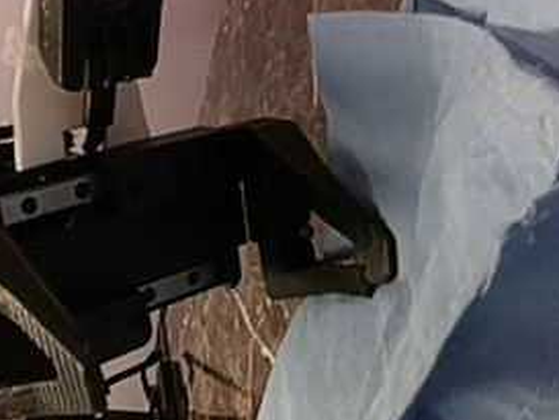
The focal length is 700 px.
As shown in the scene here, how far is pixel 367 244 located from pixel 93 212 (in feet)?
0.317

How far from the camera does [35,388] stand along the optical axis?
0.173 meters

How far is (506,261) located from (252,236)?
15.8 centimetres

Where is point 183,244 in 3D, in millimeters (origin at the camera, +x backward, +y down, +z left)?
(-258, 13, 36)

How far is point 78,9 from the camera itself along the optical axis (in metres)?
0.199

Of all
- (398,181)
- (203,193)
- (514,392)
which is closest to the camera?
(514,392)

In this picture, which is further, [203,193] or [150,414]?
[150,414]

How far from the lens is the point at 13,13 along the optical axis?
0.643 meters

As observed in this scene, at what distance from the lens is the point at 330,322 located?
9.51 inches

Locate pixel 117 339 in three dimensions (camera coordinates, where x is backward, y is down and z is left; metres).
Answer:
(-0.236, 0.044, 0.056)

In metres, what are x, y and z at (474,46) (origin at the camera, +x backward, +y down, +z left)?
(-0.149, -0.037, -0.043)

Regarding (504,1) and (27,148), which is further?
(27,148)

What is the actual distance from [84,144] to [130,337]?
6.9 cm

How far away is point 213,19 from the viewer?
688 millimetres

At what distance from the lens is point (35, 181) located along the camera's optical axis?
0.752 ft

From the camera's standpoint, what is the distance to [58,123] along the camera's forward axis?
0.772 ft

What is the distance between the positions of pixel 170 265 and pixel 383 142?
9.9cm

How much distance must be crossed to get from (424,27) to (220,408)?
323 mm

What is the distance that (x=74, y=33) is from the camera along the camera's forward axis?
7.96 inches

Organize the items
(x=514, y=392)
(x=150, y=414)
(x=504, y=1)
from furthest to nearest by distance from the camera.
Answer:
(x=150, y=414) > (x=504, y=1) > (x=514, y=392)

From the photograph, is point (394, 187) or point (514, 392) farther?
point (394, 187)

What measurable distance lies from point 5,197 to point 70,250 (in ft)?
0.096

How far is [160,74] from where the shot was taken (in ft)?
2.280
